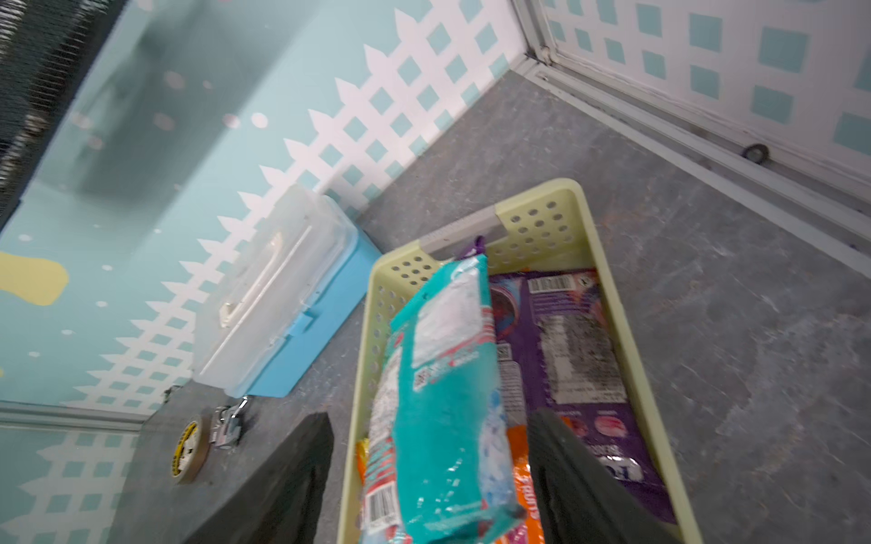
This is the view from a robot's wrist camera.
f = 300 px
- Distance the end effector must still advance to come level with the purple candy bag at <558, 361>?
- Approximately 0.105 metres
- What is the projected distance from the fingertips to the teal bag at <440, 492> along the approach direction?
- Approximately 0.021 metres
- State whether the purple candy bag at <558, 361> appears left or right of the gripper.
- Right
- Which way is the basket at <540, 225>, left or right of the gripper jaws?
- Right
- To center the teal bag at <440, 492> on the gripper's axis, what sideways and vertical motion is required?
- Right: 0.005 metres / down: 0.067 metres
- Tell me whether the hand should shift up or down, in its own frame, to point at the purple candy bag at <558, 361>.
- Down
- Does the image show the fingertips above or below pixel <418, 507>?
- Above
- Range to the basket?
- Approximately 0.260 metres
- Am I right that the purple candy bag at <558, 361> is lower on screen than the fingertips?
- No
